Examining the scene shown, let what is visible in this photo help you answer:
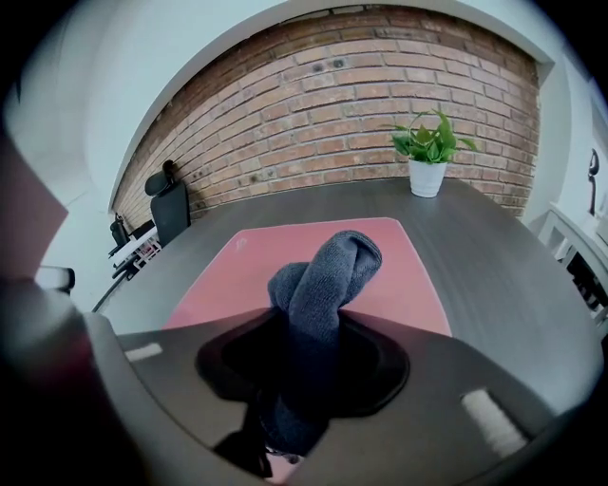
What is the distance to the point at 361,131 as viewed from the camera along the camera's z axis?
0.42 m

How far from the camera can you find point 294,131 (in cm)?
47.7

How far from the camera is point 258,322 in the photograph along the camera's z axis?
75mm

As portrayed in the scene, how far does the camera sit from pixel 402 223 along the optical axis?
10.08 inches

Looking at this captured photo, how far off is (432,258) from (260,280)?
0.27m

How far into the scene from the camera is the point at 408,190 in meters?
0.37

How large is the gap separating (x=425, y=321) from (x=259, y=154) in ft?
2.33

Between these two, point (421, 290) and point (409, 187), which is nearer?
point (421, 290)

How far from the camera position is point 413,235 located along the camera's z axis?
0.722 feet

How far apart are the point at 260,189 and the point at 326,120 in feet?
1.36

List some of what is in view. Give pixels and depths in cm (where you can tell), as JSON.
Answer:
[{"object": "small potted plant", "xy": [427, 157], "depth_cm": 26.1}, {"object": "brick wall", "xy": [361, 85]}, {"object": "cloth", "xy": [328, 275], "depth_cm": 8.4}]

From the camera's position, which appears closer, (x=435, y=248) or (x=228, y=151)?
(x=435, y=248)

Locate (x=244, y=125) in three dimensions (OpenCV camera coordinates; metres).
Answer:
(-0.250, -0.475, 0.495)

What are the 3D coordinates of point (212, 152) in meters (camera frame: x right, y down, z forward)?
(-0.462, -0.431, 0.595)

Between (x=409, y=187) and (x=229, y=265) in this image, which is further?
(x=409, y=187)

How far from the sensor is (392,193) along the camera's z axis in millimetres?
378

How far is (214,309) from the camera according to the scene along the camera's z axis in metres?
0.19

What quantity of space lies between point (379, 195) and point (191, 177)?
100.1 centimetres
